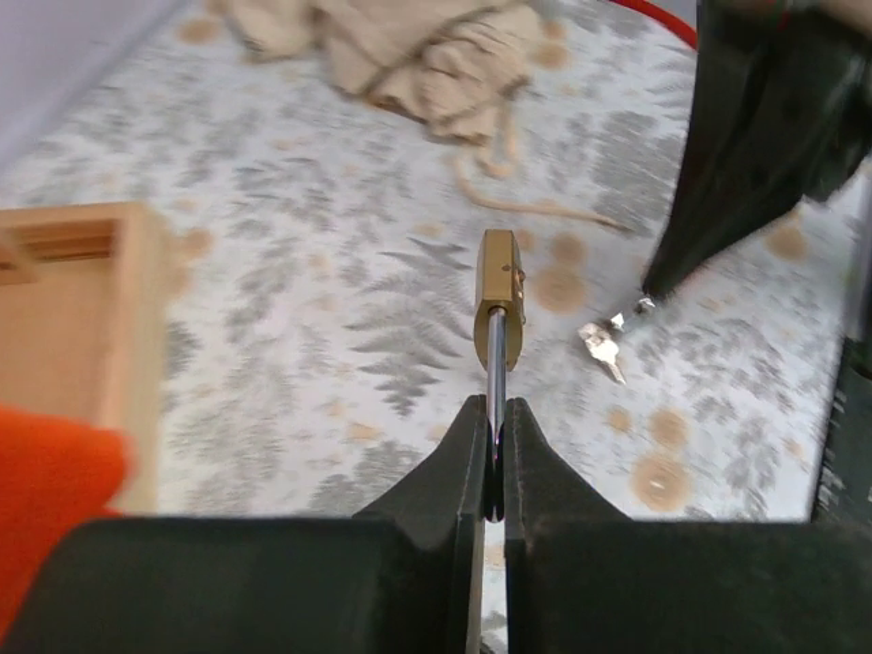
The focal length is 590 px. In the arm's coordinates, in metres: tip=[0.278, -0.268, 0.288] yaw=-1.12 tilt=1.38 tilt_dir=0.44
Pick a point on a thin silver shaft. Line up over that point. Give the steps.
Thin silver shaft: at (497, 371)
Spot straight below the gripper: (498, 406)
Gap right in the image ≈ 0.000 m
Gap up in the image ≈ 0.004 m
Image right, in the arm's axes = (cos(yaw), sin(yaw)) = (cos(-1.12), sin(-1.12)) = (0.436, -0.900)
Image up, in the arm's axes = (-sin(yaw), cos(yaw)) = (0.900, 0.436)
Move = gap right × image right + gap up × image up = 0.000 × (0.436, -0.900) + 0.004 × (0.900, 0.436) = (0.004, 0.002) m
Target = tip + move = (0.278, -0.268) + (0.004, 0.002) = (0.282, -0.266) m
Distance to move = √(0.004² + 0.002²) = 0.004 m
Lined up before the move (within 0.02 m)? 0.004 < 0.02, so yes
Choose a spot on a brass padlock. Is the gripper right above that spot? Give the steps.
Brass padlock: at (497, 266)
Spot straight below the gripper: (498, 406)
Gap right in the image ≈ -0.002 m
Gap up in the image ≈ 0.030 m
Image right, in the arm's axes = (cos(yaw), sin(yaw)) = (cos(-1.12), sin(-1.12)) = (0.436, -0.900)
Image up, in the arm's axes = (-sin(yaw), cos(yaw)) = (0.900, 0.436)
Move = gap right × image right + gap up × image up = -0.002 × (0.436, -0.900) + 0.030 × (0.900, 0.436) = (0.026, 0.015) m
Target = tip + move = (0.278, -0.268) + (0.026, 0.015) = (0.304, -0.253) m
Distance to move = √(0.026² + 0.015²) = 0.030 m
Lined up (within 0.02 m)? 0.030 ≥ 0.02, so no
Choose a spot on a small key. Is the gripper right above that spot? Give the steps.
Small key: at (594, 334)
Spot straight below the gripper: (498, 406)
Gap right in the image ≈ 0.093 m
Gap up in the image ≈ 0.165 m
Image right, in the arm's axes = (cos(yaw), sin(yaw)) = (cos(-1.12), sin(-1.12)) = (0.436, -0.900)
Image up, in the arm's axes = (-sin(yaw), cos(yaw)) = (0.900, 0.436)
Move = gap right × image right + gap up × image up = 0.093 × (0.436, -0.900) + 0.165 × (0.900, 0.436) = (0.189, -0.012) m
Target = tip + move = (0.278, -0.268) + (0.189, -0.012) = (0.467, -0.280) m
Distance to move = √(0.189² + (-0.012)²) = 0.189 m
Lined up (within 0.02 m)? 0.189 ≥ 0.02, so no
